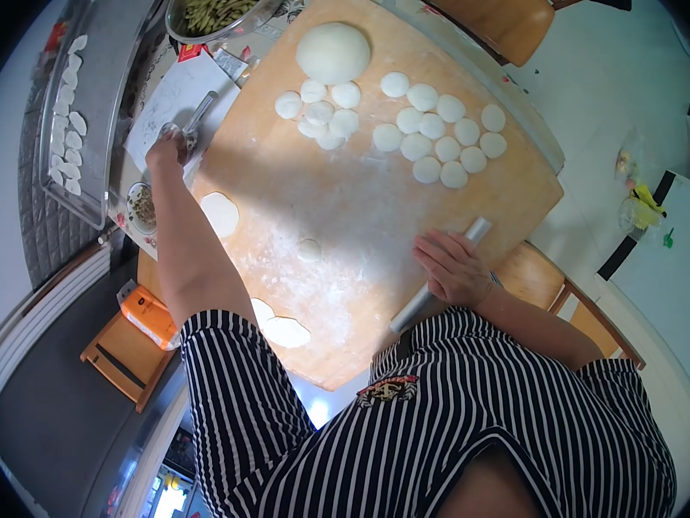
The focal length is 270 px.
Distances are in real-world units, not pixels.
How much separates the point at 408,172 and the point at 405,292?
215mm

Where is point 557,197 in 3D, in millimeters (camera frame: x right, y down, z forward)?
(373, -114, 346)

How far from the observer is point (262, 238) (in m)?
0.452

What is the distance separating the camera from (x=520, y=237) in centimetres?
39.5

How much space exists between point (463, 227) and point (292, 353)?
0.453 m

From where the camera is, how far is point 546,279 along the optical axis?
80.2 centimetres

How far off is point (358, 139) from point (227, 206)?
25.1 centimetres

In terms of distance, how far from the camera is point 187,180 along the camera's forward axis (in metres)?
0.455

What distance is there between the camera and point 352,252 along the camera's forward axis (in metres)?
0.443

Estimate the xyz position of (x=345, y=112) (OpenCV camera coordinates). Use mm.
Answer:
(-1, -207, 335)

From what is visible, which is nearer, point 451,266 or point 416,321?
point 451,266

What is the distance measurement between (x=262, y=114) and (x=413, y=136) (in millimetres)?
229

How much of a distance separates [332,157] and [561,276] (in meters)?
1.014

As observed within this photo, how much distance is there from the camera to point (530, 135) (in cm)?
34.1

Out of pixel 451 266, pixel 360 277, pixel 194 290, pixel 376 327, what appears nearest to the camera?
pixel 194 290

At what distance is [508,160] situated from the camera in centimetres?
33.4

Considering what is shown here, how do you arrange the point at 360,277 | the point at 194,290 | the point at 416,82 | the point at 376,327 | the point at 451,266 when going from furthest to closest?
the point at 376,327 > the point at 360,277 > the point at 451,266 > the point at 416,82 > the point at 194,290

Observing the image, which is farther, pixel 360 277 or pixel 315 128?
pixel 360 277

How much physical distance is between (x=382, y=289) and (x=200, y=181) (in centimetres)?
38.6

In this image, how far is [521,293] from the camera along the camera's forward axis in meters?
0.856

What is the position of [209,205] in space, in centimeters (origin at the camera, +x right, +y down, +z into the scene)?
(-24.5, -9.8, 42.8)

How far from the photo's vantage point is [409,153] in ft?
1.168
